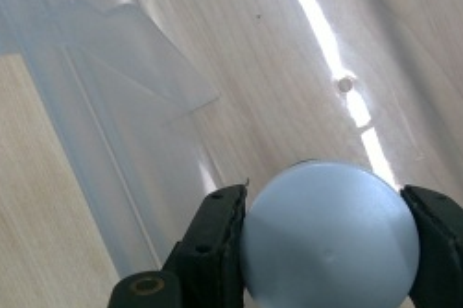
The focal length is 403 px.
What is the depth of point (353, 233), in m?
0.082
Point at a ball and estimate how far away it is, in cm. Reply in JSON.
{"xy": [327, 248], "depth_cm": 8.2}
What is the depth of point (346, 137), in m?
0.177
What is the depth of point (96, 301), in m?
0.183
